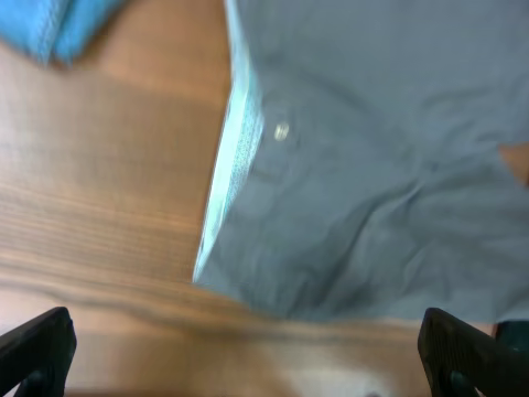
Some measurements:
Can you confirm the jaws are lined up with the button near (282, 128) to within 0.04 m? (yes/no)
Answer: No.
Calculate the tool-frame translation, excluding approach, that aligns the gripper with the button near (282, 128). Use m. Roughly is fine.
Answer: Right 0.04 m, down 0.04 m.
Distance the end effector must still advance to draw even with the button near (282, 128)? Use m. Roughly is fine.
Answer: About 0.36 m.
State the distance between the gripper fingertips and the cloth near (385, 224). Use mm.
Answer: About 427 mm.
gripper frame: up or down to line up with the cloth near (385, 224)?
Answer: Down.
